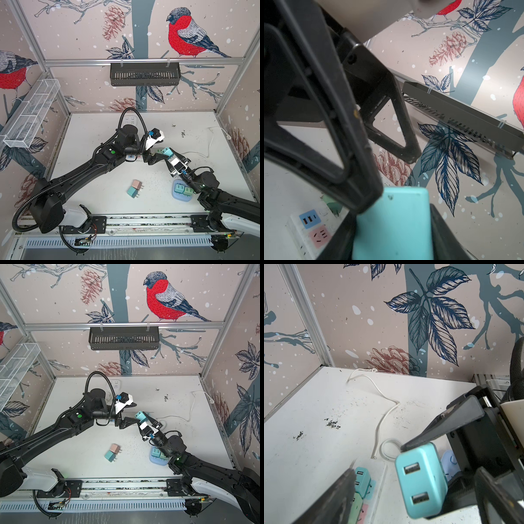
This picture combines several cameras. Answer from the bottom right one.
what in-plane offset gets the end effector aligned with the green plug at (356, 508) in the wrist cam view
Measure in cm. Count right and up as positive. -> -10.4, -21.0
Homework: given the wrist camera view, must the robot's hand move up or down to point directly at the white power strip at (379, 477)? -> down
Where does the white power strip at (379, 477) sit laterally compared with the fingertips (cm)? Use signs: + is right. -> -7.6
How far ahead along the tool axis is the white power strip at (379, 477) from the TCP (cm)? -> 15.4
